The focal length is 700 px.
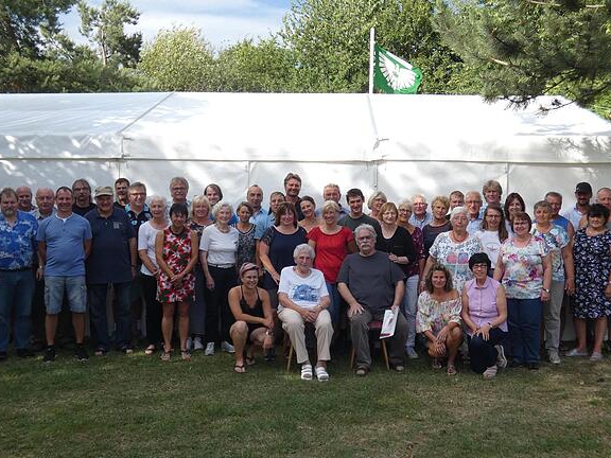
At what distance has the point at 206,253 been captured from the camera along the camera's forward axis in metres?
6.07

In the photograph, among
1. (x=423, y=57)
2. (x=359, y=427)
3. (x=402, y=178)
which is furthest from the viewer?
(x=423, y=57)

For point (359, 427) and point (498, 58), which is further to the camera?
point (498, 58)

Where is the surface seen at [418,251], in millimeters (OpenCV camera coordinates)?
(979, 198, 6045)

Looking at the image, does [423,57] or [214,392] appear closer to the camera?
[214,392]

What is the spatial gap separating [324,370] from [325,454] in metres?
1.54

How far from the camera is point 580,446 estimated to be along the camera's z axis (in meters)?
3.97

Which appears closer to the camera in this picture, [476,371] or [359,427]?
[359,427]

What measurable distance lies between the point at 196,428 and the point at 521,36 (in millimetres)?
3818

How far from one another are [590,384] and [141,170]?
461 cm

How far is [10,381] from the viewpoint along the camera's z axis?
210 inches

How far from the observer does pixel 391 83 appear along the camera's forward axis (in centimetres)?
988

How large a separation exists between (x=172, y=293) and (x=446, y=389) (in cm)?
239

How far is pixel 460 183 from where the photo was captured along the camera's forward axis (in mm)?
7112

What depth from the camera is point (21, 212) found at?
5941 mm

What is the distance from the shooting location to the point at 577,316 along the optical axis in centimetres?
614

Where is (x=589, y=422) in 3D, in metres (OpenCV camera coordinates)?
(1.79, 1.22, 4.40)

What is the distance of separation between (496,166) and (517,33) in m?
1.85

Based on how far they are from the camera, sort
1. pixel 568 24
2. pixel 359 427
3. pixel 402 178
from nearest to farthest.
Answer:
pixel 359 427, pixel 568 24, pixel 402 178

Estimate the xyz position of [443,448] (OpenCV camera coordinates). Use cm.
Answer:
(78, 124, 393)

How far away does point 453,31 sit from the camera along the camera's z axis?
240 inches

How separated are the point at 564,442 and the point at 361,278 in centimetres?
211

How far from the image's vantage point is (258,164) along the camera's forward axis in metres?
7.16
